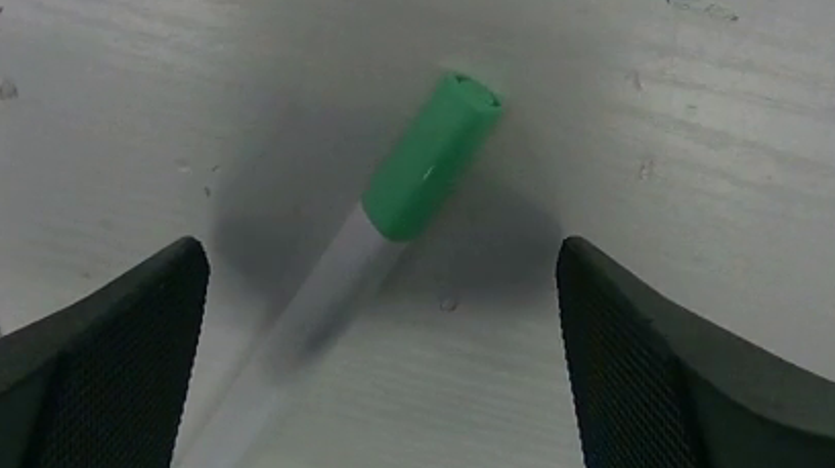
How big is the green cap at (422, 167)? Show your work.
Actual size ≈ 3.4 cm
Opposite edges: (379, 229), (482, 84)
Size in the image = √((482 - 379)² + (229 - 84)²) = 178 px
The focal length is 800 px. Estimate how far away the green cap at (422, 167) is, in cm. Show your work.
Depth = focal length × actual size / size in the image = 800 × 3.4 / 178 = 15.3 cm
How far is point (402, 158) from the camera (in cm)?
14.5
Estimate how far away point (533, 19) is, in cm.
13.8
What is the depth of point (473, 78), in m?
0.142
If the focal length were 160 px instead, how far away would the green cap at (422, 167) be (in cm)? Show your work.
Depth = focal length × actual size / size in the image = 160 × 3.4 / 178 = 3.1 cm
